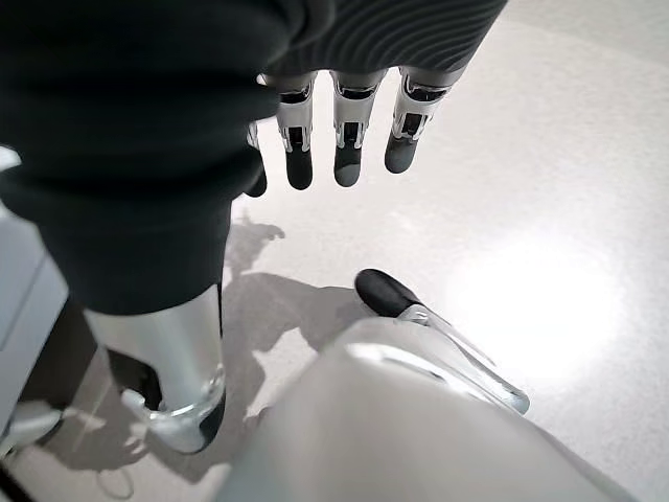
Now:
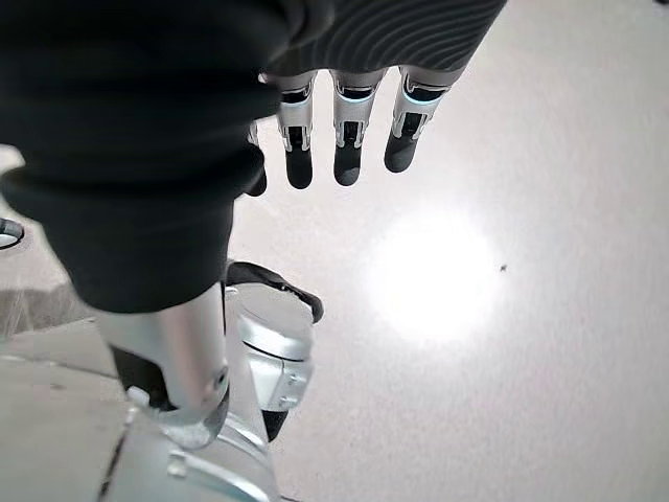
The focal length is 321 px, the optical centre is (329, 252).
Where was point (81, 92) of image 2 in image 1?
on the gripper
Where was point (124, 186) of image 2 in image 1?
on the gripper
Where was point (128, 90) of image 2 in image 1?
on the gripper
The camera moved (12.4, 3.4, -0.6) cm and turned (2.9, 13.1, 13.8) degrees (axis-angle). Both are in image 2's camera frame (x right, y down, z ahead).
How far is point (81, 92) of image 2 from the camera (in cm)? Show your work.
Same point in image 1: it moves with the camera, so can't triangulate
Depth ≈ 3.9 cm
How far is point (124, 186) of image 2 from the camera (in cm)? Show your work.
Same point in image 1: it moves with the camera, so can't triangulate
Depth ≈ 4.7 cm
